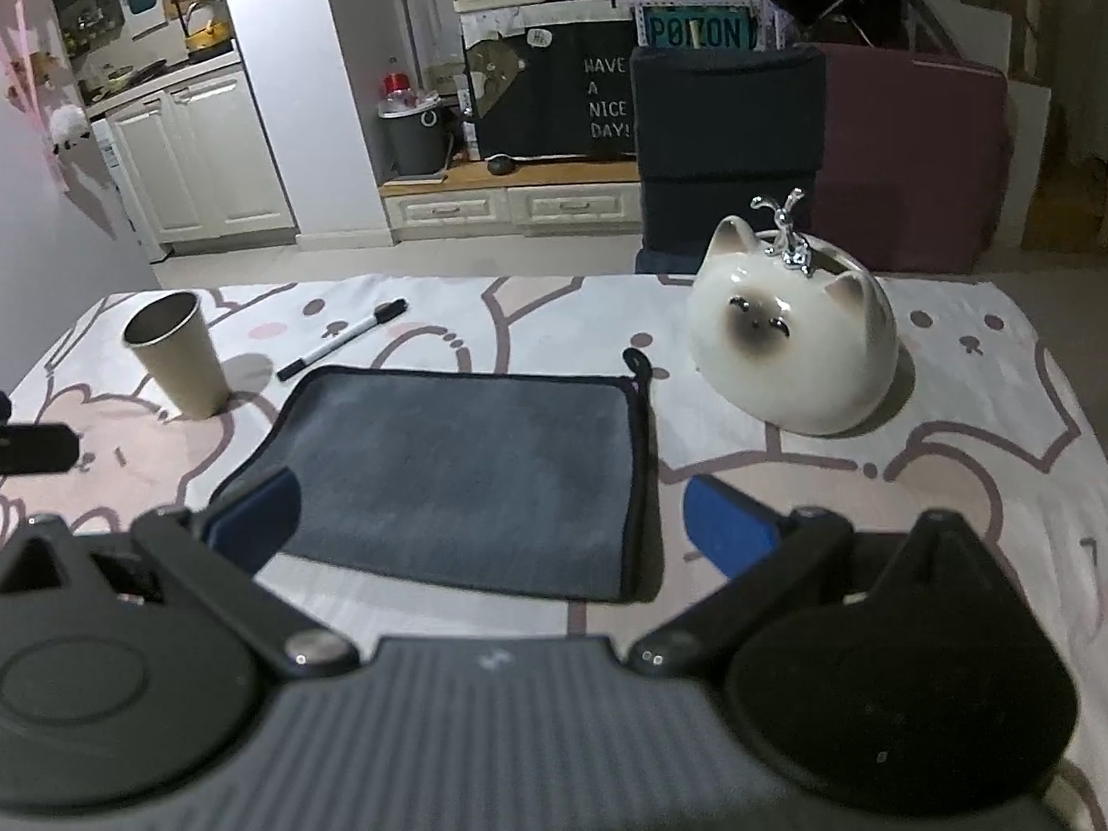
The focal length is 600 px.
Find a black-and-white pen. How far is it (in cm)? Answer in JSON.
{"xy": [388, 311], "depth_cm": 59.0}
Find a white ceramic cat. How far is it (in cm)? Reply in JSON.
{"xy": [793, 335], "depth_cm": 35.1}
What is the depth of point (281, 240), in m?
2.509
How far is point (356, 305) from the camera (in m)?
0.615
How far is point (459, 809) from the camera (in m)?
0.036
